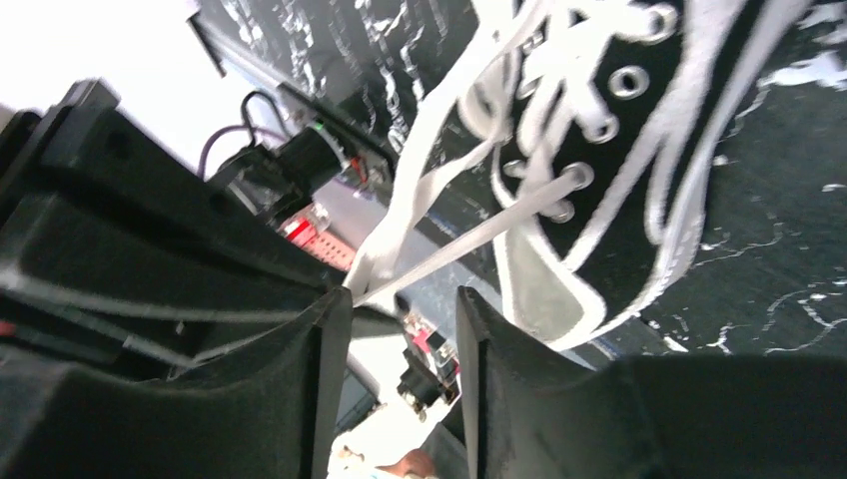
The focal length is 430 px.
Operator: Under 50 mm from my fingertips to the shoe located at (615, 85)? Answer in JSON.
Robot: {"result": false}
